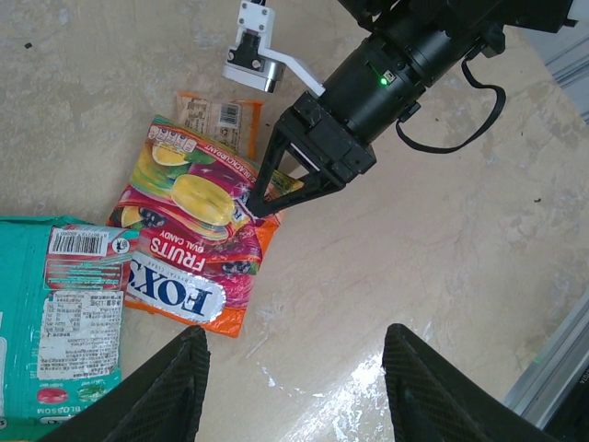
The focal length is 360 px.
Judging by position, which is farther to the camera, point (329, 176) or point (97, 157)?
point (97, 157)

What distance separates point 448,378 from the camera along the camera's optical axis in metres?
0.07

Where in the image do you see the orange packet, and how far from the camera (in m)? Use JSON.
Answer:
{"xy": [216, 115], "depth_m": 0.315}

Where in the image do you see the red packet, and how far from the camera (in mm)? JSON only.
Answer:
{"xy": [184, 249], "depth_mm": 279}

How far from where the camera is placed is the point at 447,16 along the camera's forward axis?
20.7 cm

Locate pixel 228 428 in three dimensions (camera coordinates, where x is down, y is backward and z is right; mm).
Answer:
(172, -291, -51)

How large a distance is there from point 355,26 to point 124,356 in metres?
0.40

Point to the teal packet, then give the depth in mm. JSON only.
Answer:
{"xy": [55, 313], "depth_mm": 240}

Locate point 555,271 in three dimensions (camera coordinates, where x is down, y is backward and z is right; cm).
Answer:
(6.2, -41.8, 31.1)

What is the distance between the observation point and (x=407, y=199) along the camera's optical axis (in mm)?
378

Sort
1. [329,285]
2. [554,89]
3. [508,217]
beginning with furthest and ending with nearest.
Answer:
[554,89] > [508,217] > [329,285]

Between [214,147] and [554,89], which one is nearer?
[214,147]

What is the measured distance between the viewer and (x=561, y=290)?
1.362ft

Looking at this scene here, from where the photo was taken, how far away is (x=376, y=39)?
23.4 cm

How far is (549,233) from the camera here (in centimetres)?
42.6

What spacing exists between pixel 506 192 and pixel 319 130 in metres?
0.30

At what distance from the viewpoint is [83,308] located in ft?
0.81

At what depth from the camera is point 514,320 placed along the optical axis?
0.39m

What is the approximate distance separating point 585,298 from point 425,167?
0.26 m

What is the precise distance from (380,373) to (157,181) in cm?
26.3
